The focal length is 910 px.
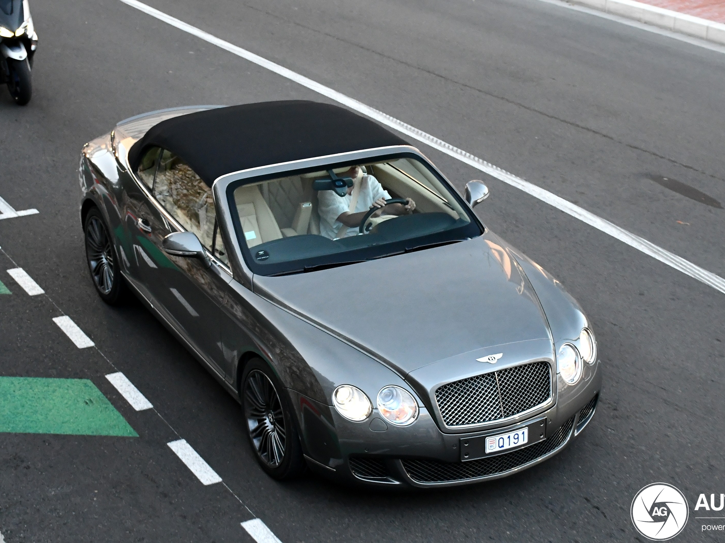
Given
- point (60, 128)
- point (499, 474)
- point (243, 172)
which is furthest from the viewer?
point (60, 128)

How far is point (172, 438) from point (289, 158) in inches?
72.4

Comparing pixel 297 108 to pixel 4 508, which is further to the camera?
pixel 297 108

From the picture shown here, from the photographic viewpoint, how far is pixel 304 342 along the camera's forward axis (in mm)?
4728

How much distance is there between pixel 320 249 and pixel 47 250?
317 centimetres

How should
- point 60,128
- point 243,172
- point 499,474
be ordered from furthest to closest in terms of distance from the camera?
point 60,128
point 243,172
point 499,474

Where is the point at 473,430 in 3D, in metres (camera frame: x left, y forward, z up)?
(-0.56, 4.53, -0.80)

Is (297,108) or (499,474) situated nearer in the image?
(499,474)

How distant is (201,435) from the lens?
5.40 m

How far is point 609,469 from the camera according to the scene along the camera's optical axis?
16.8 feet

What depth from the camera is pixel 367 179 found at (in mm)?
5893

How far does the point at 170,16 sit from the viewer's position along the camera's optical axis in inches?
558

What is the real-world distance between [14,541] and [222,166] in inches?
94.5

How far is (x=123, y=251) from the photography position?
20.9 feet

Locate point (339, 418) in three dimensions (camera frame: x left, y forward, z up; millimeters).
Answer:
(113, 4499, -729)

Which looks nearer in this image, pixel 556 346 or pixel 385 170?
pixel 556 346

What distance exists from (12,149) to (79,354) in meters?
4.09

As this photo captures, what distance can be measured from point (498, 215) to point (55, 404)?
4.31m

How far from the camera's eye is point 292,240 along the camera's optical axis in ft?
17.7

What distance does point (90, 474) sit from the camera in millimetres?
5047

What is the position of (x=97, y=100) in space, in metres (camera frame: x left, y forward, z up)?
(3.08, 10.65, 1.99)

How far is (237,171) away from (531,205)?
3803mm

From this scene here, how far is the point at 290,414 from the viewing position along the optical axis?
471 cm
